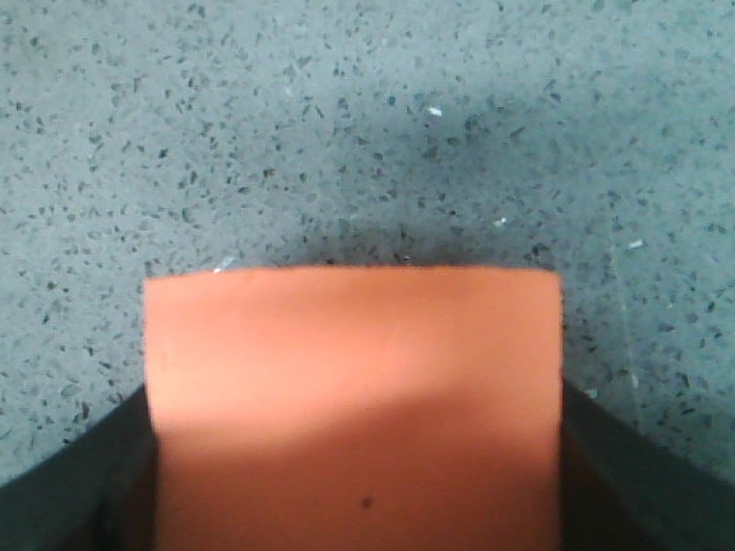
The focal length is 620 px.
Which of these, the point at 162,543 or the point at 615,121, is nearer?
the point at 162,543

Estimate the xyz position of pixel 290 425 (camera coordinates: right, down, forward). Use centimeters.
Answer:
(-1.0, 2.0, 8.4)

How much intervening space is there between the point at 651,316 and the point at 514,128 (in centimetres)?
5.6

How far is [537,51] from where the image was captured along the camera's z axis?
162mm

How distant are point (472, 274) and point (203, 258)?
0.276 feet

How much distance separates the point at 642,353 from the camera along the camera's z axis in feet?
0.491

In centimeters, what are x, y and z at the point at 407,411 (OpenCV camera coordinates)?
(0.5, 1.8, 8.5)

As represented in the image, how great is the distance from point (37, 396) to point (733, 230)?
16.9 centimetres

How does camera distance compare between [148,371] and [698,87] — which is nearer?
[148,371]

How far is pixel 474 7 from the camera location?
6.44 inches

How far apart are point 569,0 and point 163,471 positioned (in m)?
0.150

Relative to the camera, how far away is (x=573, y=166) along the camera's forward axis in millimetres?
157

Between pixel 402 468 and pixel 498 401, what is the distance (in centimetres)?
1.6

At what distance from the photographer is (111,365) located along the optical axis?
146 millimetres

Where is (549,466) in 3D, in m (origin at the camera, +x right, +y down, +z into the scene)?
(0.025, 0.026, 0.088)

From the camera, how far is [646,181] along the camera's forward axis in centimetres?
15.7

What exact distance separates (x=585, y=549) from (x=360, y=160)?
0.101 m

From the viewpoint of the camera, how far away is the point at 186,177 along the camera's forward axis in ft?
0.504

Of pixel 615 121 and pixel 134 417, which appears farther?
pixel 615 121

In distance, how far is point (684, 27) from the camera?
0.164 metres

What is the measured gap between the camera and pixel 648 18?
16.4 cm
